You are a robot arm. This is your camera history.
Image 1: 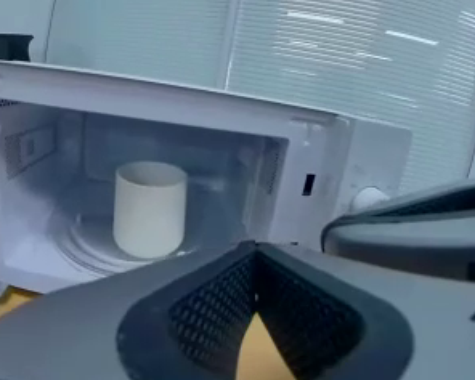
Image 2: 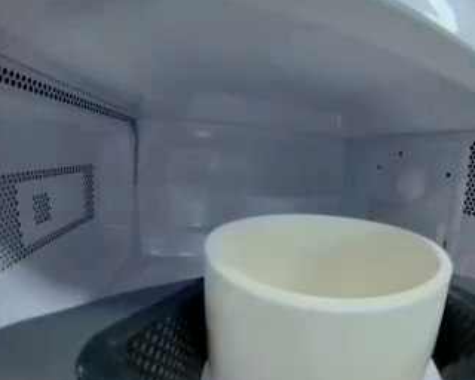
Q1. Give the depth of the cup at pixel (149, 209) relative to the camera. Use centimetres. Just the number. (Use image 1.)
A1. 26.0

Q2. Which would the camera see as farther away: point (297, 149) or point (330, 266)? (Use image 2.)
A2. point (297, 149)

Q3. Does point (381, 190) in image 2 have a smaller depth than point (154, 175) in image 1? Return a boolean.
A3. true

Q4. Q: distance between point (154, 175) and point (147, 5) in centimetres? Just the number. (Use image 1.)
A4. 102.1

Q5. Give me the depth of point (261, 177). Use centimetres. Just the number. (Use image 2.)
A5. 30.5

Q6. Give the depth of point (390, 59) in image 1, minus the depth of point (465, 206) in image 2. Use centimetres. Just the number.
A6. 61.6

